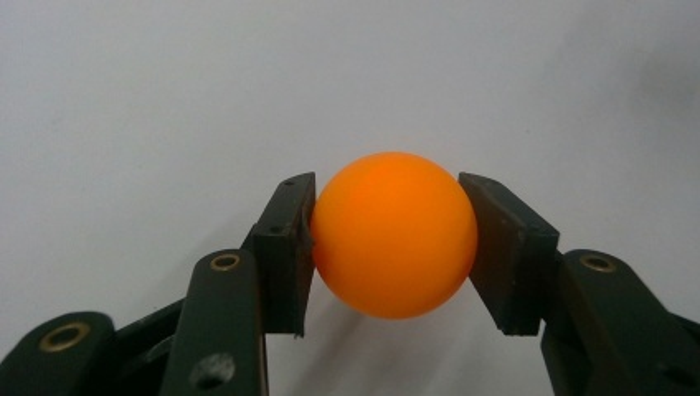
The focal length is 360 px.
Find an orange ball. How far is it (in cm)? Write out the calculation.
Pixel: (392, 218)
Edge pixels: (312, 235), (476, 235)
Span in the image = 476 - 312 = 164 px
Actual span: about 4.0 cm
Distance from the camera = focal length * actual span / span in the image = 360 * 4.0 / 164 = 8.8 cm
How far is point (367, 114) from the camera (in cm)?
17.3
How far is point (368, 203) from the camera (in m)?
0.08
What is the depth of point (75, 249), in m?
0.13
